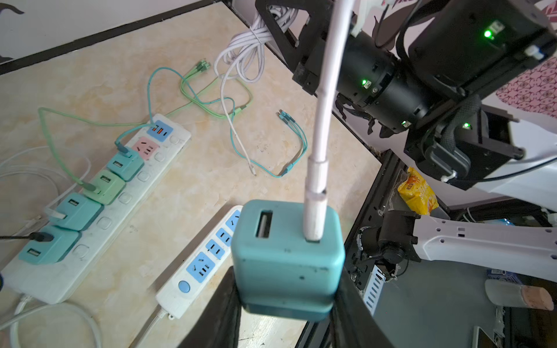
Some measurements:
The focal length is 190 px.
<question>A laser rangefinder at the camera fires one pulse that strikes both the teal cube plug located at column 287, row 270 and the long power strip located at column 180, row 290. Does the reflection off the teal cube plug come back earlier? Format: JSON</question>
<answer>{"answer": "yes"}</answer>
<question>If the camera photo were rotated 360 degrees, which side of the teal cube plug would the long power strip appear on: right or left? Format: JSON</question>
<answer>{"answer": "left"}</answer>
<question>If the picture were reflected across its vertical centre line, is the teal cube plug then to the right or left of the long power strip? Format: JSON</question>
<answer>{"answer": "left"}</answer>
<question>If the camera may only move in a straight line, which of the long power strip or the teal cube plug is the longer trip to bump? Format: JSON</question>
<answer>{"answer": "the long power strip"}</answer>
